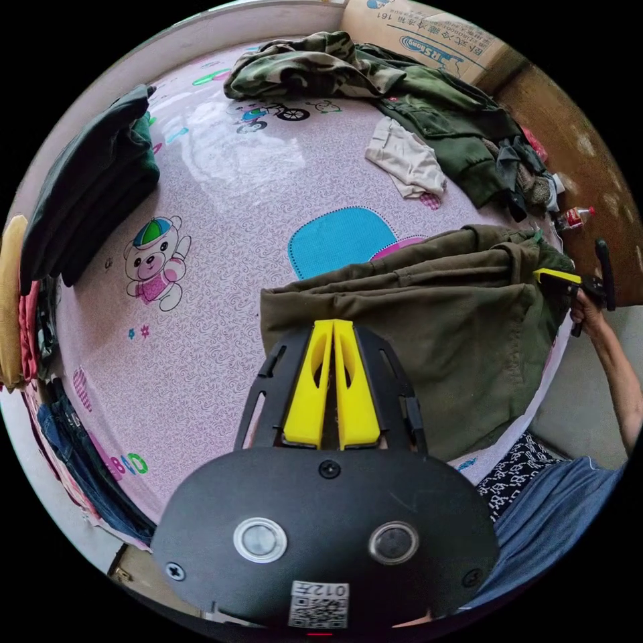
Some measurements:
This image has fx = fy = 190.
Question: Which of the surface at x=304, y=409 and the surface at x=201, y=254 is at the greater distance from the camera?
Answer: the surface at x=201, y=254

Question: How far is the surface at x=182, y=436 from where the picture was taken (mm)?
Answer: approximately 183 mm

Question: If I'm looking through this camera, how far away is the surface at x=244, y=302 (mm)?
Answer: approximately 196 mm

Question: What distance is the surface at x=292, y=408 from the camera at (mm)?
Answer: approximately 71 mm

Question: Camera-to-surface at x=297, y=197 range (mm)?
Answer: approximately 203 mm

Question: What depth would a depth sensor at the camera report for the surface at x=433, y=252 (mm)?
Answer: approximately 201 mm

